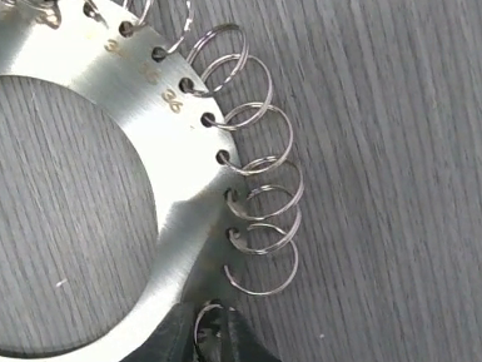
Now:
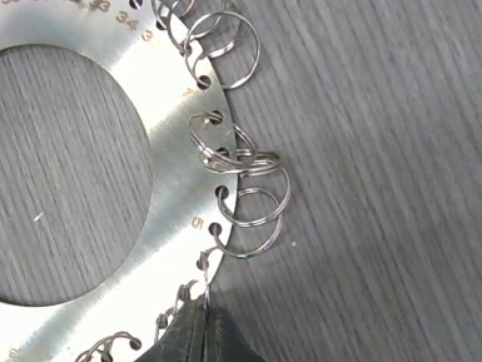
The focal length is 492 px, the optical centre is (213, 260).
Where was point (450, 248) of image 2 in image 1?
[456, 351]
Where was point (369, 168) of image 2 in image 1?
[400, 274]
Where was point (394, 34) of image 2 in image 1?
[443, 152]
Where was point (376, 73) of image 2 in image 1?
[420, 187]
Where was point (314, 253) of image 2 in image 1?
[339, 345]
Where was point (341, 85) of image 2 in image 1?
[387, 194]
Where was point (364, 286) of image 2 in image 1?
out of view
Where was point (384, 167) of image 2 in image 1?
[414, 275]
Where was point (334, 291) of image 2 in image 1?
out of view
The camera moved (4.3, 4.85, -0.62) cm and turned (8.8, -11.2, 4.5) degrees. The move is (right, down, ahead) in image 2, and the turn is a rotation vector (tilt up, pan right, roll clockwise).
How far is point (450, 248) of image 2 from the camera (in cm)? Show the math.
In image 1: (456, 351)
Lens distortion: small
Without the rotation = (456, 351) rotated by (-8.8, 11.2, -4.5) degrees = (616, 423)
Disparity in y = 423 − 248 = 175 px
Pixels from centre = 423 − 260 = 163 px
Depth = (focal length × move down − pixels from centre × move ahead) / disparity = (492 × 4.85 − 163 × (-0.62)) / 175 = (2386.2 − (-101.06)) / 175 = 2487.26 / 175 = 14.2 cm
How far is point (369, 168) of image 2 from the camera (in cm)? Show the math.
In image 1: (400, 274)
Lens distortion: small
Without the rotation = (400, 274) rotated by (-8.8, 11.2, -4.5) degrees = (528, 335)
Disparity in y = 335 − 168 = 167 px
Pixels from centre = 335 − 260 = 75 px
Depth = (focal length × move down − pixels from centre × move ahead) / disparity = (492 × 4.85 − 75 × (-0.62)) / 167 = (2386.2 − (-46.5)) / 167 = 2432.7 / 167 = 14.6 cm
